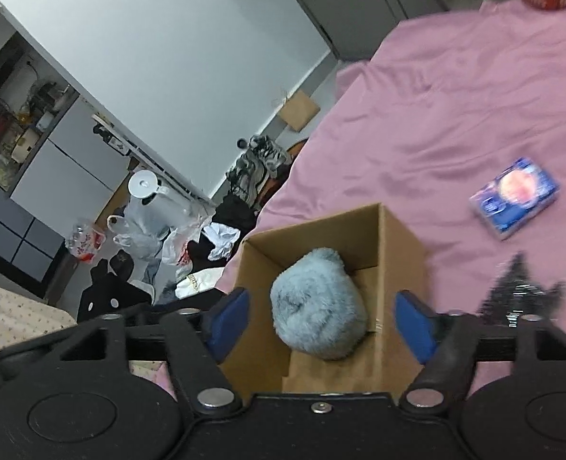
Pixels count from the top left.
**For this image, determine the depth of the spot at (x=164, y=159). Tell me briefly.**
Roughly 1269 millimeters from the viewpoint.

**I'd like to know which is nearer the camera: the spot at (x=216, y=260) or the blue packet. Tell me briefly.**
The blue packet, I think.

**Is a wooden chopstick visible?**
No

